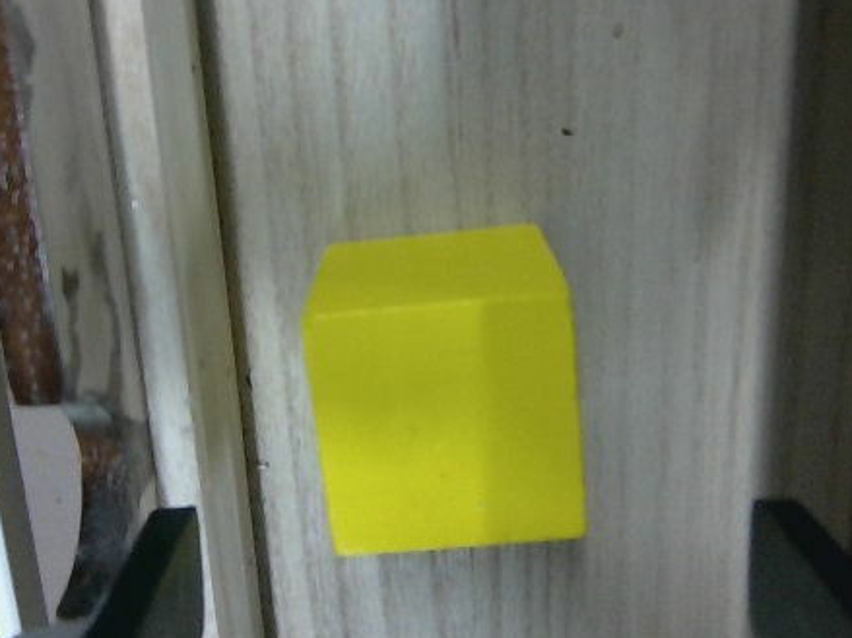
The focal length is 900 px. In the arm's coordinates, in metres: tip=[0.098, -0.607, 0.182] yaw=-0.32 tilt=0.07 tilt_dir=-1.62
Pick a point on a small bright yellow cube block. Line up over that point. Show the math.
Small bright yellow cube block: pixel (439, 338)
Spot straight below the gripper: (465, 501)
Error right in the picture ≈ -0.004 m
Error up in the picture ≈ 0.032 m
Picture right, in the arm's axes = (cos(yaw), sin(yaw)) = (cos(-0.32), sin(-0.32)) = (0.949, -0.315)
Picture up, in the arm's axes = (-sin(yaw), cos(yaw)) = (0.315, 0.949)
Move = error right · picture right + error up · picture up = -0.004 · (0.949, -0.315) + 0.032 · (0.315, 0.949) = (0.006, 0.032) m
Target = tip + move = (0.098, -0.607) + (0.006, 0.032) = (0.104, -0.575) m
Length of the move = √(0.006² + 0.032²) = 0.033 m
Lined up to begin with (within 0.02 m)? 0.033 ≥ 0.02, so no
